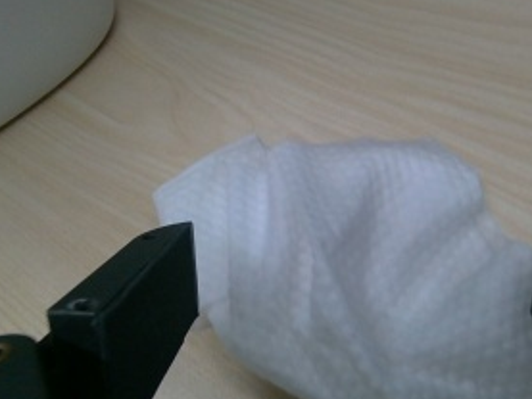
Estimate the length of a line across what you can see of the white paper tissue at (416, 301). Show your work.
Real span ≈ 7.9 cm
Edges: (271, 380), (521, 244)
Span in the image = sqrt((521 - 271)^2 + (380 - 244)^2) = 285 px
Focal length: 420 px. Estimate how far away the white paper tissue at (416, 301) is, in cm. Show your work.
Depth = focal length * real span / span in the image = 420 * 7.9 / 285 = 11.6 cm
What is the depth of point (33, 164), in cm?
15.7
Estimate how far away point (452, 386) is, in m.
0.087
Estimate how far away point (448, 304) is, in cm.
11.0
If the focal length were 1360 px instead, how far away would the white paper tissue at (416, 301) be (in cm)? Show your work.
Depth = focal length * real span / span in the image = 1360 * 7.9 / 285 = 37.7 cm
